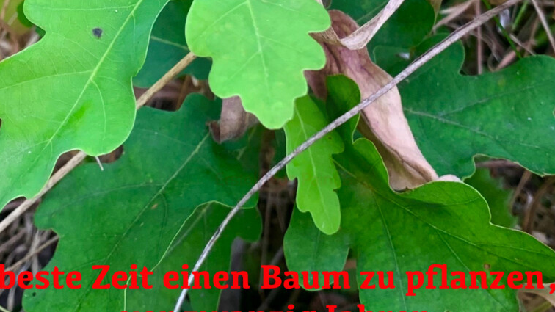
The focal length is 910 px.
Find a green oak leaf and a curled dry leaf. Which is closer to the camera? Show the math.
Green oak leaf: at (70, 77), depth ≈ 28.1 cm
Curled dry leaf: at (379, 110), depth ≈ 32.1 cm
Depths: 28.1 < 32.1
Closer: green oak leaf
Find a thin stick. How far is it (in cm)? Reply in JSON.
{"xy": [356, 111], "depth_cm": 30.7}
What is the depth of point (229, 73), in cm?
25.2
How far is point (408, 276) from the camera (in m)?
0.333
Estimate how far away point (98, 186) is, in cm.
35.9
